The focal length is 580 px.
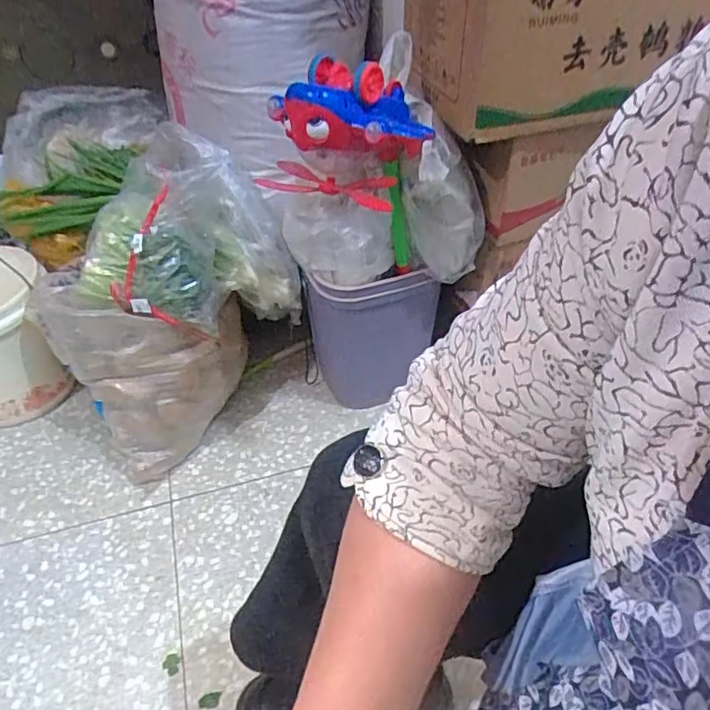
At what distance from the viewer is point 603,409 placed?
0.25m

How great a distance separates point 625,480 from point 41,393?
1.18 metres

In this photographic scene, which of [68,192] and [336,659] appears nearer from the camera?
[336,659]

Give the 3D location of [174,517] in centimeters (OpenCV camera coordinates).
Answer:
(-31.4, 28.2, 101.5)

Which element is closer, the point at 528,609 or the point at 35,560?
the point at 528,609

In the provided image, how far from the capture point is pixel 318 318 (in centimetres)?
111.3

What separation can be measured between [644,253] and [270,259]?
0.97 metres

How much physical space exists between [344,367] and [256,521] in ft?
1.09

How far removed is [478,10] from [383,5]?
12.90 inches

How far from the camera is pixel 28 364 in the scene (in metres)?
1.11

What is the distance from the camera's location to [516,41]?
2.320 feet

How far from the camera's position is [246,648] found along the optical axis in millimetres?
625

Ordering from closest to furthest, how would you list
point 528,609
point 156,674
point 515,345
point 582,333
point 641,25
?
point 582,333 → point 515,345 → point 528,609 → point 641,25 → point 156,674

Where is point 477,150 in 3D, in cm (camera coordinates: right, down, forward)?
(16.5, -27.6, 78.8)

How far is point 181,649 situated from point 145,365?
455 mm

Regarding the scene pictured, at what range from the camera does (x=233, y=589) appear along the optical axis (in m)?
0.91

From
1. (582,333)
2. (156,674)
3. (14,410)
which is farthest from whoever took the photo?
(14,410)

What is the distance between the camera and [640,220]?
0.726 feet

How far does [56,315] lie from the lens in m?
0.96

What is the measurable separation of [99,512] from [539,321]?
96.7cm

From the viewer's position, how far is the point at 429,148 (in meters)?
0.78

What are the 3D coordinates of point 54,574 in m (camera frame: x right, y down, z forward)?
(-0.482, 0.352, 0.938)

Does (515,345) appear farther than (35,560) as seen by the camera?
No
